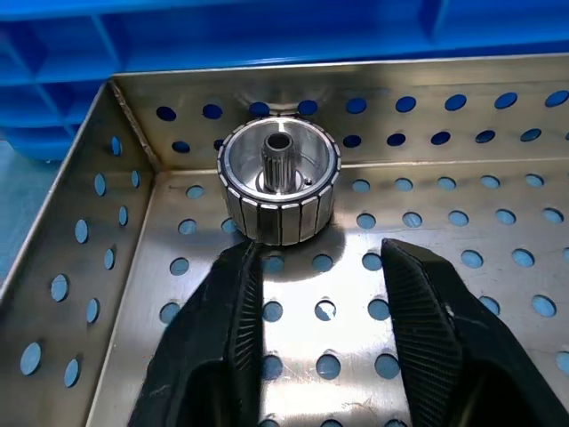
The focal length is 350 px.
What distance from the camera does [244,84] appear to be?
4.04 inches

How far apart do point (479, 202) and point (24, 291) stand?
0.436 ft

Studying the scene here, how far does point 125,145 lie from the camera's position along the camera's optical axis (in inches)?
4.40

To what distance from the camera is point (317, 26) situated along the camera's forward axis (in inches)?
4.01

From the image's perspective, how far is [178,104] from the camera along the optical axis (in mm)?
108

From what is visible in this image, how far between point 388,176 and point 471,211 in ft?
0.10

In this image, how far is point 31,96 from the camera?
109 millimetres

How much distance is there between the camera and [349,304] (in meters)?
0.10

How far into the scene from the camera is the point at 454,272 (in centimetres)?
7.5

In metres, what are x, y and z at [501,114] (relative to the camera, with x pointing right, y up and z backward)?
(0.072, 0.032, -0.112)

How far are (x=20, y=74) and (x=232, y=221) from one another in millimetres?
74

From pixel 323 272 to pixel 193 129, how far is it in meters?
0.06

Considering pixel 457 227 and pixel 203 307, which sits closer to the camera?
pixel 203 307

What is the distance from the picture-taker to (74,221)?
0.09 meters

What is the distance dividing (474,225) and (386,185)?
32mm

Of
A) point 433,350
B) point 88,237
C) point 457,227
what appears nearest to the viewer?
point 433,350

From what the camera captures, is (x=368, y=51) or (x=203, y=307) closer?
(x=203, y=307)

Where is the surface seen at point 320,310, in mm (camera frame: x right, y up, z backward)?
(12, -28, -101)

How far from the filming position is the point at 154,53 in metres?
0.10

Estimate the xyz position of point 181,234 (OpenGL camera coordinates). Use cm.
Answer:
(-3.3, -0.7, -11.8)

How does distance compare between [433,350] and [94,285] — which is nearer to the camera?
[433,350]

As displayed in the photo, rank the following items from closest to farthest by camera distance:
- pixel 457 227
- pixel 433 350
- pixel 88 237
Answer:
pixel 433 350 < pixel 88 237 < pixel 457 227
